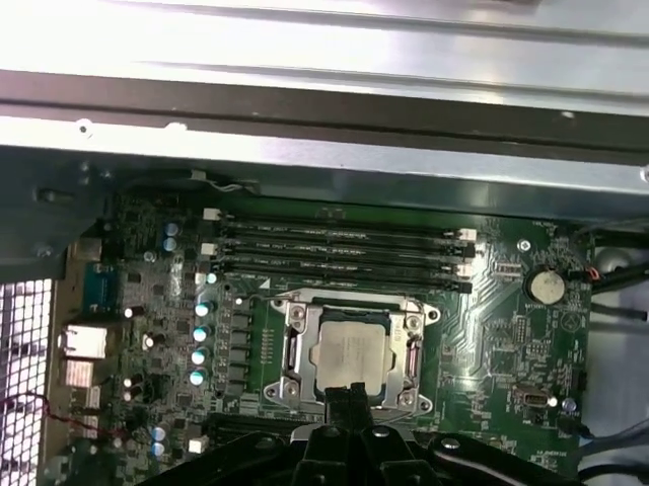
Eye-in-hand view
- nearer item, the spot at <147, 172> vs the cpu at pixel <351, 351>: the spot at <147, 172>
- board position in the image: <486, 333>
- distance the spot at <380, 374> to the spot at <80, 169>: 7 in
